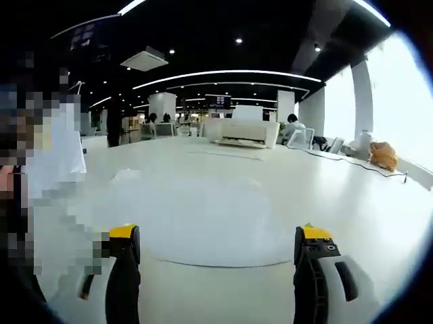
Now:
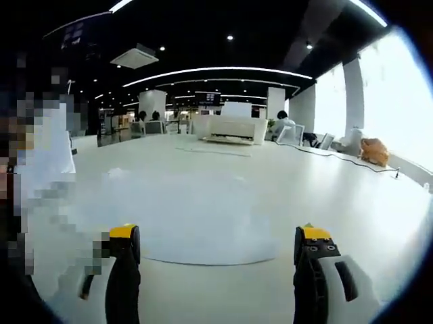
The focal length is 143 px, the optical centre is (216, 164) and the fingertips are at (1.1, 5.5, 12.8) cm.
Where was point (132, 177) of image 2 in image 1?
[140, 179]
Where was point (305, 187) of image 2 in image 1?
[315, 191]
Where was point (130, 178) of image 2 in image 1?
[138, 179]
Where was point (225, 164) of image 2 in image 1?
[238, 167]
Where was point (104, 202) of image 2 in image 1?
[113, 203]
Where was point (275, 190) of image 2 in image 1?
[288, 193]
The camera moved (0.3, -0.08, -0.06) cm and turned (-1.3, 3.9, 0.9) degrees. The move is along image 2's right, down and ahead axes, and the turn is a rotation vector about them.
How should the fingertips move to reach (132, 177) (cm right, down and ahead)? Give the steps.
Same point in image 1: (140, 179)
Lens distortion: too large to triangulate
Depth ≈ 24.7 cm
Right of the camera ≈ -16.8 cm
Down from the camera ≈ 2.7 cm
From the fingertips = (right, down, depth) - fingertips = (-16.8, 2.7, 24.7) - (1.1, 5.5, 12.8) = (-17.9, -2.8, 11.9) cm
Between the fingers? no
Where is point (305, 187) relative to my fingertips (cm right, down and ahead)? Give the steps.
Same point in image 1: (315, 191)
Lens distortion: too large to triangulate
Depth ≈ 24.1 cm
Right of the camera ≈ 17.6 cm
Down from the camera ≈ 4.8 cm
From the fingertips = (right, down, depth) - fingertips = (17.6, 4.8, 24.1) - (1.1, 5.5, 12.8) = (16.5, -0.7, 11.3) cm
Between the fingers? no
